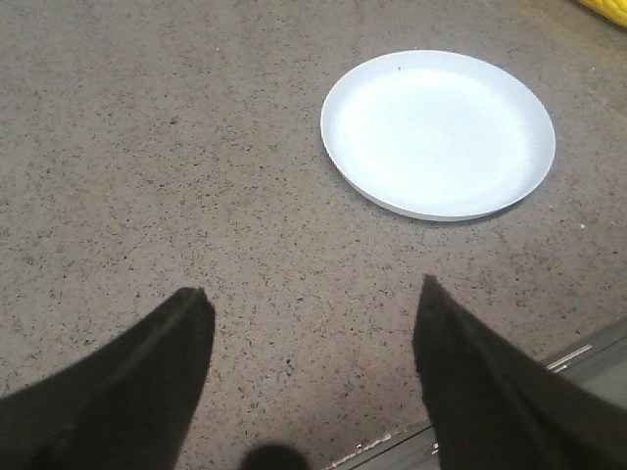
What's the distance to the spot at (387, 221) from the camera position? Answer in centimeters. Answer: I'd estimate 35.3 cm.
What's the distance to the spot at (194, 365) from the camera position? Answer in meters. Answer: Roughly 0.105 m.
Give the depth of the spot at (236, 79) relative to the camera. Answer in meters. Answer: About 0.445 m from the camera.
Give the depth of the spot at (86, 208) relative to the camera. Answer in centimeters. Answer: Around 36.3 cm.
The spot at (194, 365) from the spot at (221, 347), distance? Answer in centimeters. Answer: It comes to 20.4 cm.
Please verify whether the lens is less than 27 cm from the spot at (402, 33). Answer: no
